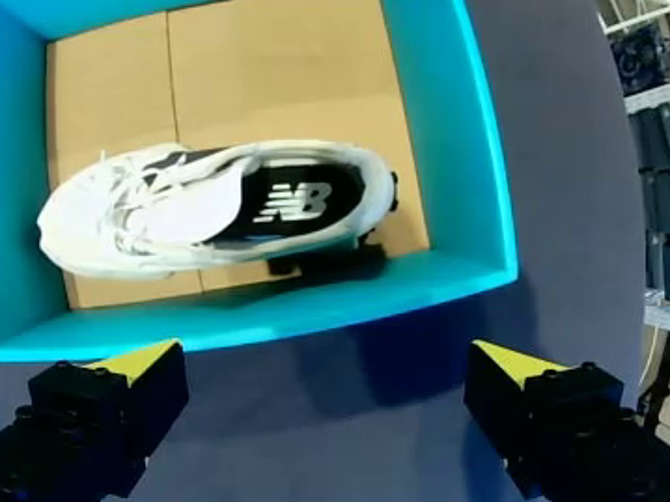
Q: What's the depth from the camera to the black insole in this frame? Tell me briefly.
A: The depth of the black insole is 29.5 cm.
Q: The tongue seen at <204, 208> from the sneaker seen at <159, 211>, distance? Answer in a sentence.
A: Taking depth into account, the tongue seen at <204, 208> and the sneaker seen at <159, 211> are 3.9 cm apart.
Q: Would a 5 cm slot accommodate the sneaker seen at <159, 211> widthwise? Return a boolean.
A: False
